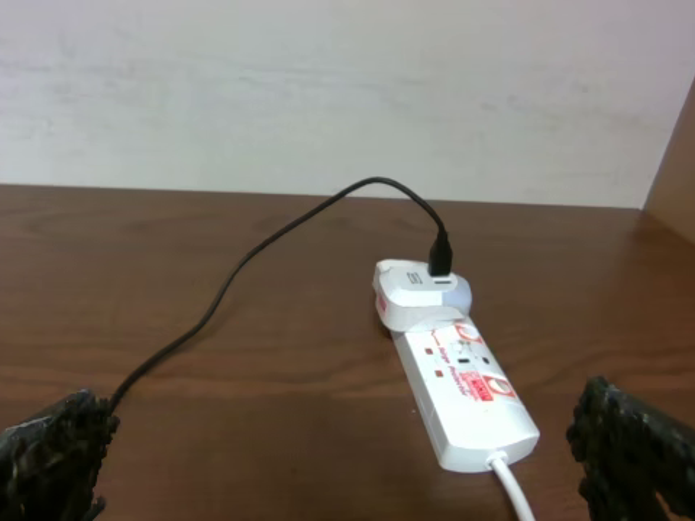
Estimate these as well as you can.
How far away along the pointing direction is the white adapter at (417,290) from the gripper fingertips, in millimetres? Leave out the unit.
234
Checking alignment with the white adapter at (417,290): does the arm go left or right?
right
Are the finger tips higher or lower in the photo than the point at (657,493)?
higher
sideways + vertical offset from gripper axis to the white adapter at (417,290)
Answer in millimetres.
65 right, 94 down
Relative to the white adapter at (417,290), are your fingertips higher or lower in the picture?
lower
